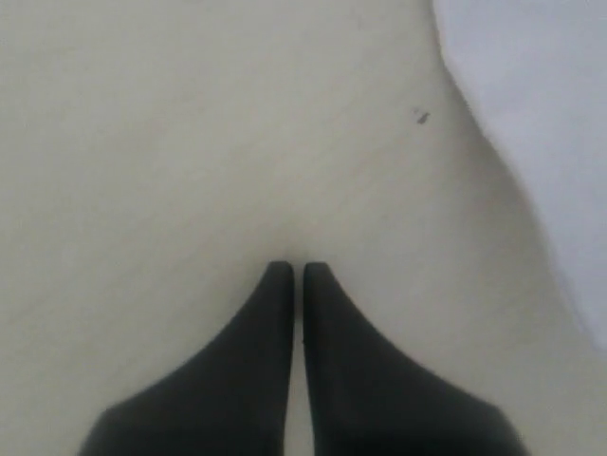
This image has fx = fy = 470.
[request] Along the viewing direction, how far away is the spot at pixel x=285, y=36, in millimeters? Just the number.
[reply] 127
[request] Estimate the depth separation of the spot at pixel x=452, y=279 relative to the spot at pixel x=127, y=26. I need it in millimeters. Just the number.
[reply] 20
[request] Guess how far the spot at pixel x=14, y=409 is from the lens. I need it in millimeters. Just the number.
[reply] 116
